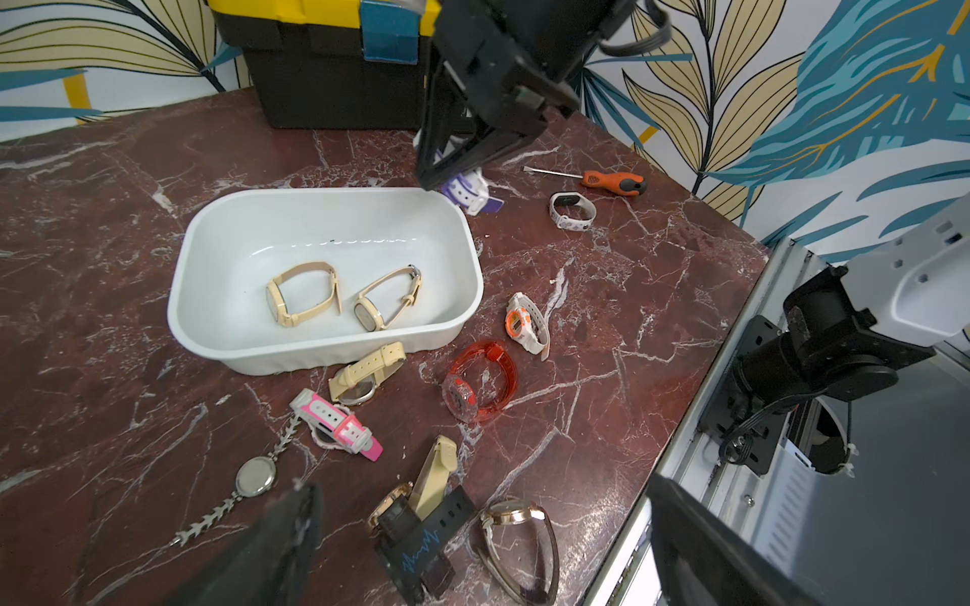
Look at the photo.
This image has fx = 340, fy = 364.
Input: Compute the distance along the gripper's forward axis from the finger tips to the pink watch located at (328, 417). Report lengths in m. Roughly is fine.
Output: 0.13m ahead.
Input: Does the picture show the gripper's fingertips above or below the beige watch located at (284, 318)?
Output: The gripper's fingertips appear below the beige watch located at (284, 318) in the picture.
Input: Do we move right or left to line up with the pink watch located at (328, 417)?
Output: Left, no doubt.
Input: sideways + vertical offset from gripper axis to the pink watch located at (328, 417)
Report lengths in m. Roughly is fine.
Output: Go 0.12m left and 0.10m down.
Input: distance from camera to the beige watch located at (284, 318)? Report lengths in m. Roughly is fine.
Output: It's roughly 0.31m from the lens.
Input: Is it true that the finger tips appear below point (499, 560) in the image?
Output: No.
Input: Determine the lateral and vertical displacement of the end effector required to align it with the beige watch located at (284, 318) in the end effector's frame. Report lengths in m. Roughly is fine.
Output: The gripper should go 0.18m left and 0.07m down.
